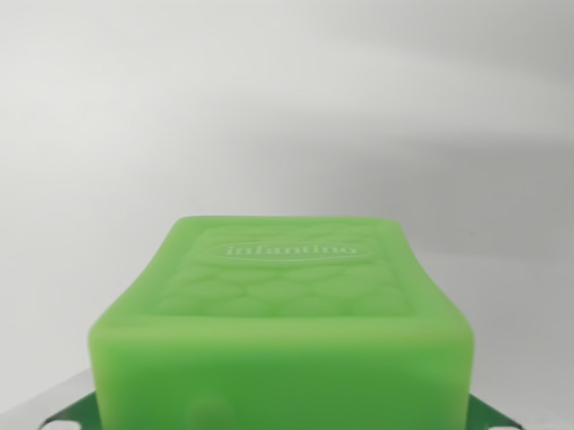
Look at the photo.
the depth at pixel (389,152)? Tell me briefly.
226 millimetres from the camera.
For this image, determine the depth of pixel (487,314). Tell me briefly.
That's 250 millimetres.
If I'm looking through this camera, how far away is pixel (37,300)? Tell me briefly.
It's 250 millimetres away.
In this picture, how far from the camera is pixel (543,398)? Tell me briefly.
Looks like 264 millimetres.
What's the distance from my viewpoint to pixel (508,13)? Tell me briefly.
Depth: 208 millimetres.
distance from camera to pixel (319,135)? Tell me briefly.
Estimated at 224 millimetres.
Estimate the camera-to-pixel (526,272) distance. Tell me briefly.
About 243 millimetres from the camera.
